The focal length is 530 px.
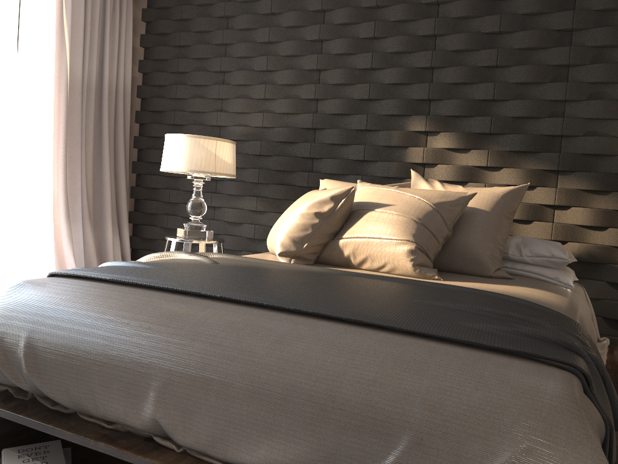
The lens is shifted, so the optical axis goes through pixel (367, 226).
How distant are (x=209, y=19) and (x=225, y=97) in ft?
1.99

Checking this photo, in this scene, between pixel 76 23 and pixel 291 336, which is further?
pixel 76 23

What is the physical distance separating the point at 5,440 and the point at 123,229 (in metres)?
2.67

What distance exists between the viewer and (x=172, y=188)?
4.12 meters

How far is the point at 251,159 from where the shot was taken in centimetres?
382

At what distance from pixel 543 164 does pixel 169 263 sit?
2.11m

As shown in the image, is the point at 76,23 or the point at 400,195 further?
the point at 76,23

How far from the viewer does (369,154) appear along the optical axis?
3452mm

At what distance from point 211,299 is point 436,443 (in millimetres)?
821

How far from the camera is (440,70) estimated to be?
10.8 feet

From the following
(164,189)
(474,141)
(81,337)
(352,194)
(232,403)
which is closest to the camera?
(232,403)

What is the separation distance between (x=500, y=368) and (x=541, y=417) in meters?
0.16

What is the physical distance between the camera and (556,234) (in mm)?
3020

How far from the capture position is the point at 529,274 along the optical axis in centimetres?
264

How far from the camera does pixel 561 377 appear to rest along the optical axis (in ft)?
3.91

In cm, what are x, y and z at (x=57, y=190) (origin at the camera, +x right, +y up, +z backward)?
(-209, 24, -359)

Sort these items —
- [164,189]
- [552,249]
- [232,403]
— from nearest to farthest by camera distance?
[232,403] → [552,249] → [164,189]

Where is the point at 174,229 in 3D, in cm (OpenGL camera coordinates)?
(-149, -2, -411)

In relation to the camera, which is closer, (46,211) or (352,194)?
(352,194)

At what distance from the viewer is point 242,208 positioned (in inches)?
152

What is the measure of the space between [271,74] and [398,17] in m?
0.99

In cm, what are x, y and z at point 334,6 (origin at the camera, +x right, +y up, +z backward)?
(-22, 147, -355)

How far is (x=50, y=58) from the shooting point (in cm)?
348
